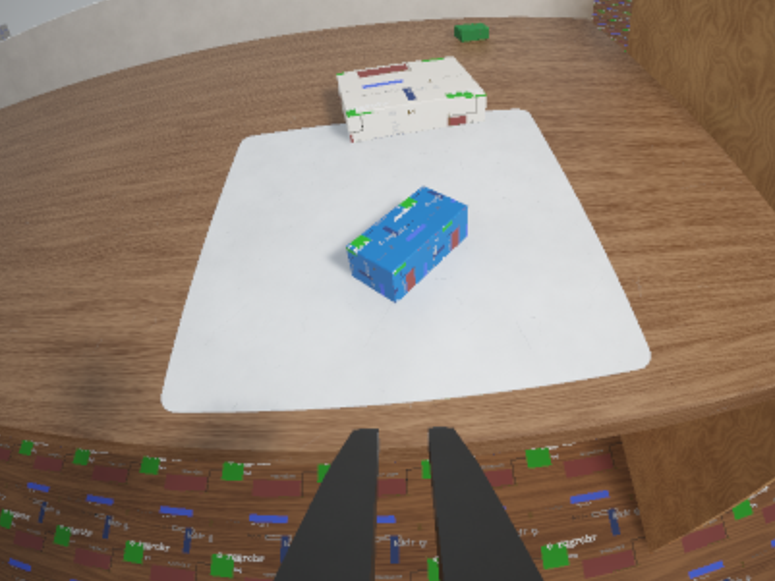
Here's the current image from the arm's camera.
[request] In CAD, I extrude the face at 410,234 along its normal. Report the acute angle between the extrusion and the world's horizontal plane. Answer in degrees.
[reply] 90°
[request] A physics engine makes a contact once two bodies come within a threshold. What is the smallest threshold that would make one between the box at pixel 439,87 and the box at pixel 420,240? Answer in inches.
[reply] 5.9 inches
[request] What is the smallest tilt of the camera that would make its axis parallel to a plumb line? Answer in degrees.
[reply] 41°
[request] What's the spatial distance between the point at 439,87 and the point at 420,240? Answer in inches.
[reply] 10.3 inches
